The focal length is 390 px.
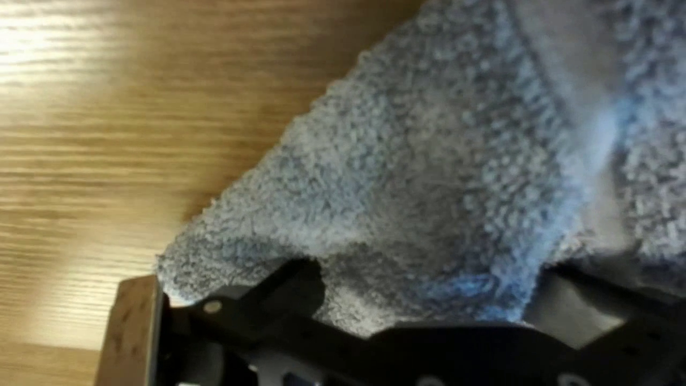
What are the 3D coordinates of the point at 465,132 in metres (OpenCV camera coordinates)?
(0.030, -0.015, 0.096)

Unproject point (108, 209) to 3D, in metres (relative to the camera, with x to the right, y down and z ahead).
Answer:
(-0.082, 0.005, 0.138)

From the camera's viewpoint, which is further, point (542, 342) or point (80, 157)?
point (80, 157)

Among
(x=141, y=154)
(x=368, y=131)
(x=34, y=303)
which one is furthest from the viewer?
(x=34, y=303)

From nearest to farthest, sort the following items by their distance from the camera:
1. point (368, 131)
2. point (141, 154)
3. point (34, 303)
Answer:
point (368, 131)
point (141, 154)
point (34, 303)

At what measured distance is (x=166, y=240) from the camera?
5.75 inches

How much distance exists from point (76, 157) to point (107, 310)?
94 millimetres

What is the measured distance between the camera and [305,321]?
0.090 metres

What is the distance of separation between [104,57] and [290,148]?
52 millimetres

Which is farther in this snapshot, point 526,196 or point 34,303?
point 34,303

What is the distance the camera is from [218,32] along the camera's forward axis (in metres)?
0.092

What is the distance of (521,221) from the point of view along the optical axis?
0.346ft

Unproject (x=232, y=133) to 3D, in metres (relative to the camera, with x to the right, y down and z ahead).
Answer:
(-0.031, -0.017, 0.111)

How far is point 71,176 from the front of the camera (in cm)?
12.9

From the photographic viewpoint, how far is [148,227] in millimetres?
142

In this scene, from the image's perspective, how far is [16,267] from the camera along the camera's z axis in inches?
6.61

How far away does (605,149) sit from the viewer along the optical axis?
3.82 inches

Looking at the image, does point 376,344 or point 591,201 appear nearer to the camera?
point 376,344

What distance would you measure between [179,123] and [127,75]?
17 millimetres

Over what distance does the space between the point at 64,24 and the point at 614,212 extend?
0.486ft

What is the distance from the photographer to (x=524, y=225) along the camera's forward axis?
0.106 metres

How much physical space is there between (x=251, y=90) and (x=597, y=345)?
97 mm

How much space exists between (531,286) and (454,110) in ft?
0.210
